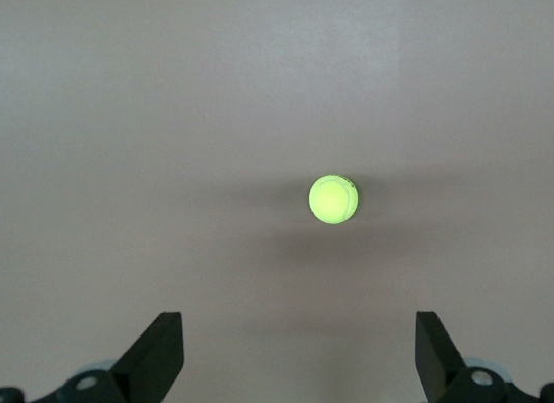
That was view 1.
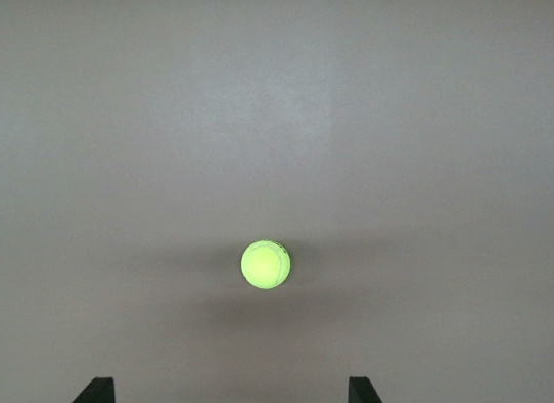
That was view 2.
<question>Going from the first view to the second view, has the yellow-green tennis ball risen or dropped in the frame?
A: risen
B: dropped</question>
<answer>B</answer>
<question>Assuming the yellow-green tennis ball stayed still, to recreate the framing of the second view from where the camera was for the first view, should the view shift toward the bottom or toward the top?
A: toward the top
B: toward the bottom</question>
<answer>A</answer>
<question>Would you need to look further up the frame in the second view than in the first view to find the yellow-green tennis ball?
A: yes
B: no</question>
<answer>B</answer>
